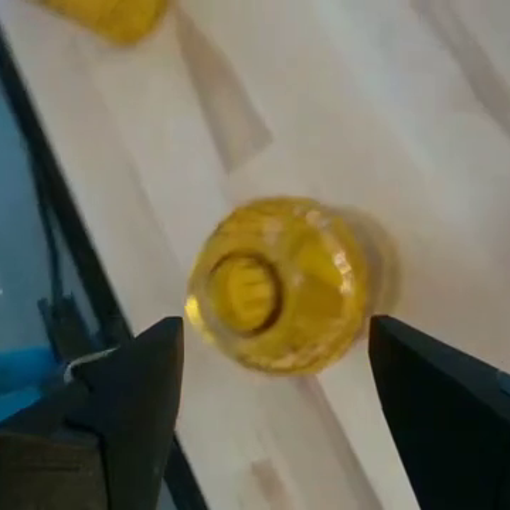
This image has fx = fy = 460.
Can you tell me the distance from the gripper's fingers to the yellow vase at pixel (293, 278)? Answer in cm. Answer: 2.3 cm
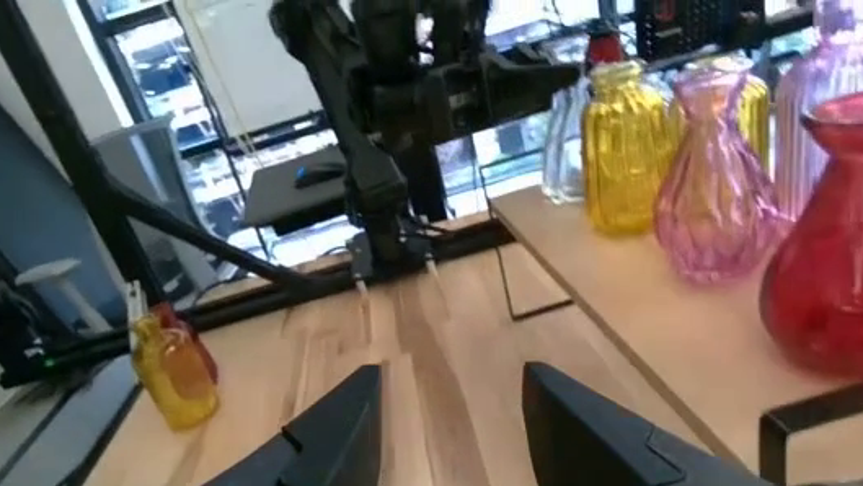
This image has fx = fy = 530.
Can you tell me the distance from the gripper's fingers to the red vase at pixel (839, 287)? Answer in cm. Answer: 17.1 cm
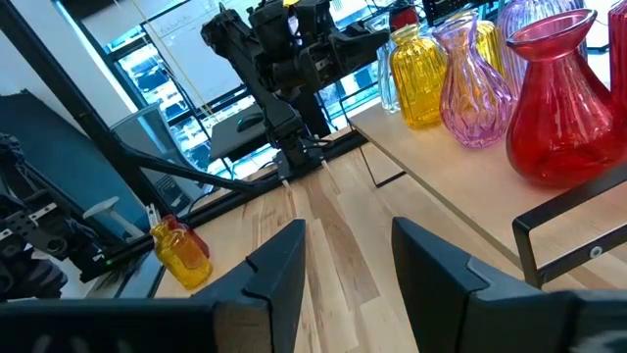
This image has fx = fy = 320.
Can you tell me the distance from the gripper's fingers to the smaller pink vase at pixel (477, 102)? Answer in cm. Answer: 22.3 cm
